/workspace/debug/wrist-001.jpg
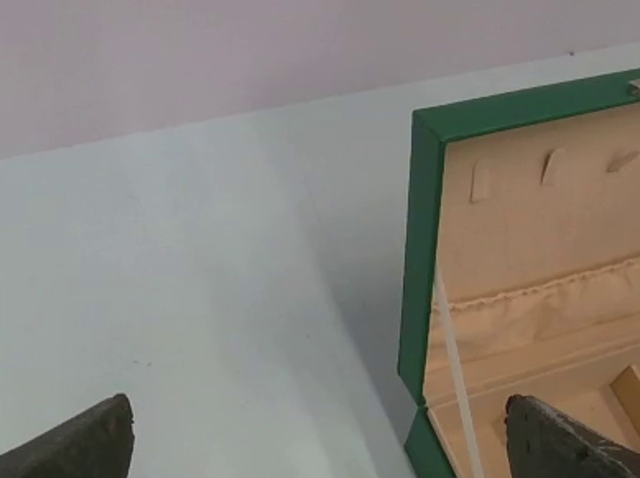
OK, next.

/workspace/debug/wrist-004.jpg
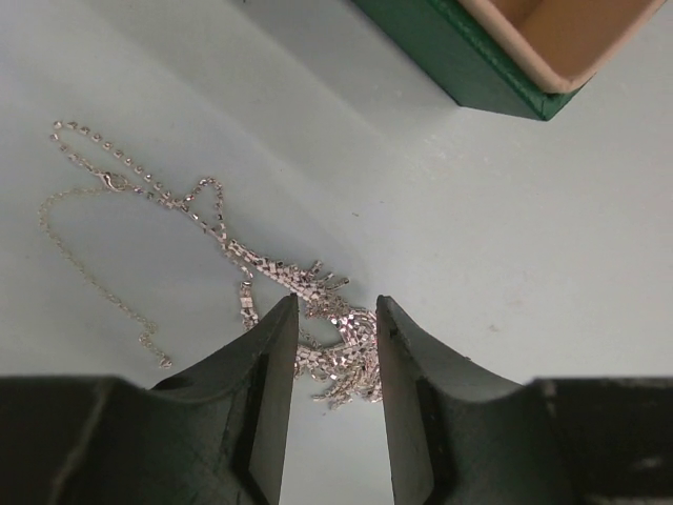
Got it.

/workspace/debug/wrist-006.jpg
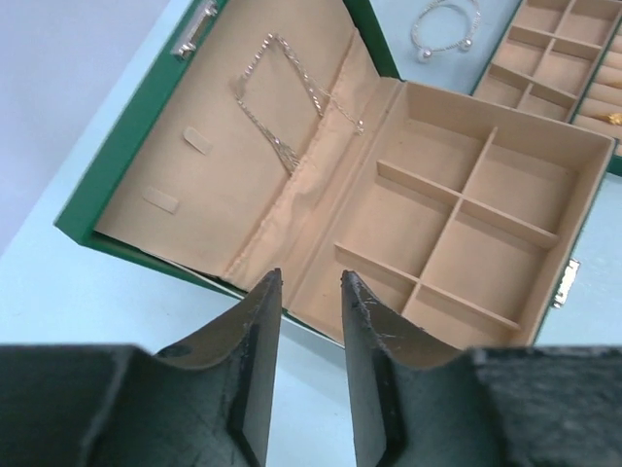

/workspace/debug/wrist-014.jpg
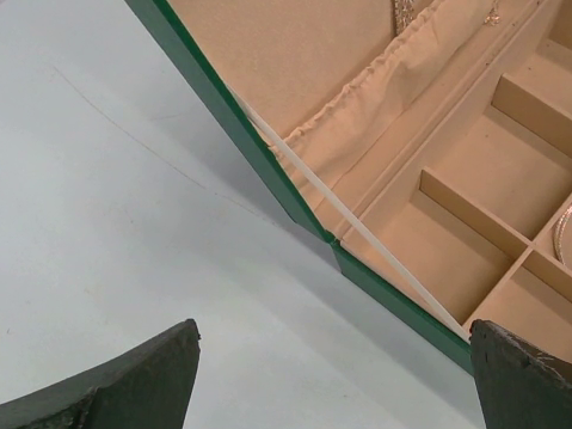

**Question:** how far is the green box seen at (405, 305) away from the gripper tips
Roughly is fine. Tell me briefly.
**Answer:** 0.10m.

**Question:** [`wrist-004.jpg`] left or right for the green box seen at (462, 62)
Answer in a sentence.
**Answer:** I'd say right.

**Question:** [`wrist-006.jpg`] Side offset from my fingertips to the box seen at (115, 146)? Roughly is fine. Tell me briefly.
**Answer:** Best guess: 0.10m to the left.

